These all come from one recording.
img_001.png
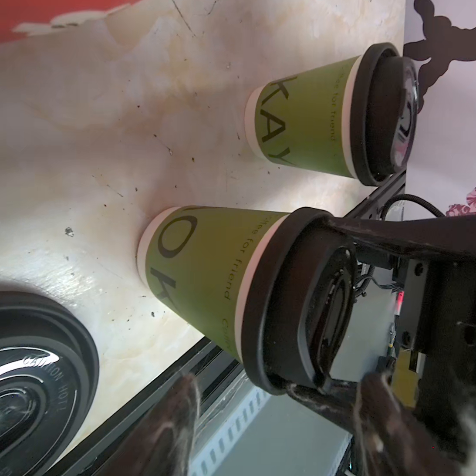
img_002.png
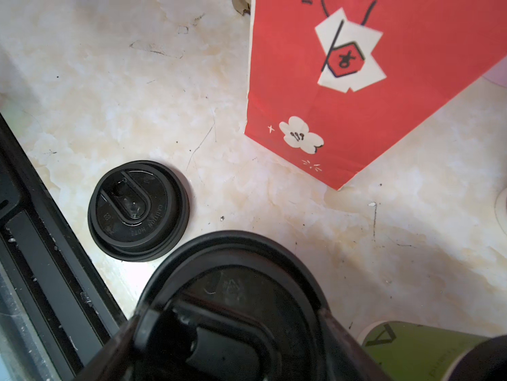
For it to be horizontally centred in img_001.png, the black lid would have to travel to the left.
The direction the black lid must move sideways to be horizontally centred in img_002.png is right.
